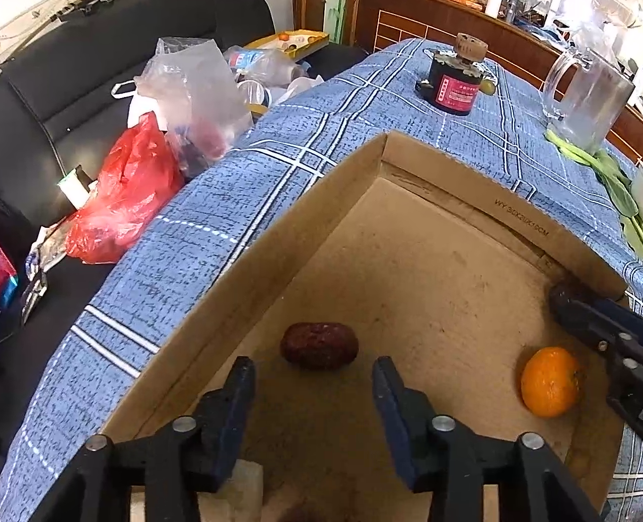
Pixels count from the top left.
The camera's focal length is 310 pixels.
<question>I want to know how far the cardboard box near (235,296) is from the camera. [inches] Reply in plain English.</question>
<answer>About 4.8 in.</answer>
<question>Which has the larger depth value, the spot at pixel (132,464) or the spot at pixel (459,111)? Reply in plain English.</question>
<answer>The farther one is the spot at pixel (459,111).</answer>
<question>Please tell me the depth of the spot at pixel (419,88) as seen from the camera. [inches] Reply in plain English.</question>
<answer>11.3 in from the camera.</answer>
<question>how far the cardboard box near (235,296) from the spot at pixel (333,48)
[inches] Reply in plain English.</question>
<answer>Roughly 43.6 in in a straight line.</answer>
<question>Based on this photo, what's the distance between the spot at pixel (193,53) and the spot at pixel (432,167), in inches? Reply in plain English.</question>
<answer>22.4 in or so.</answer>
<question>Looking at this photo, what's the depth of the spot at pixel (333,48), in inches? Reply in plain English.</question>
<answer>Approximately 35.8 in.</answer>
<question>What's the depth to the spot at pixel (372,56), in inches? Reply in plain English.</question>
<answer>It's about 14.0 in away.</answer>
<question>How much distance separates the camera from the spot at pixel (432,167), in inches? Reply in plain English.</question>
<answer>Approximately 7.1 in.</answer>
